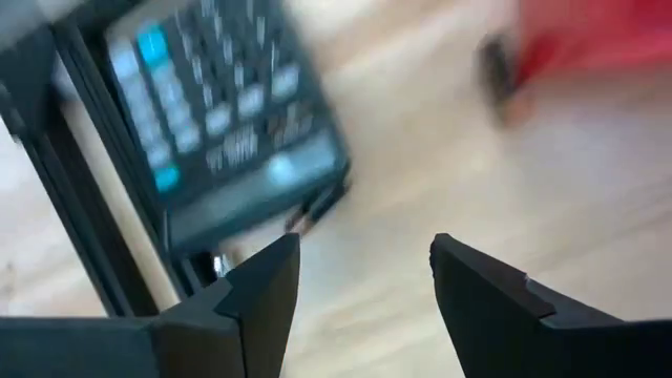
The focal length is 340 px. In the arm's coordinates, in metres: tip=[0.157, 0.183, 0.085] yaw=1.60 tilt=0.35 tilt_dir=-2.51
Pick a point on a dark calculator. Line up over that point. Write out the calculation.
Dark calculator: pixel (219, 116)
Where the gripper would land: (387, 214)
Gap right in the picture ≈ -0.086 m
Gap up in the picture ≈ 0.056 m
Picture right, in the arm's axes = (cos(yaw), sin(yaw)) = (cos(1.60), sin(1.60)) = (-0.029, 1.000)
Picture up, in the arm's axes = (-sin(yaw), cos(yaw)) = (-1.000, -0.029)
Move = gap right × picture right + gap up × picture up = -0.086 × (-0.029, 1.000) + 0.056 × (-1.000, -0.029) = (-0.054, -0.088) m
New position = tip + move = (0.157, 0.183) + (-0.054, -0.088) = (0.103, 0.095) m
Distance to move = √((-0.054)² + (-0.088)²) = 0.103 m
Lined up before moving (within 0.02 m)? 0.103 ≥ 0.02, so no
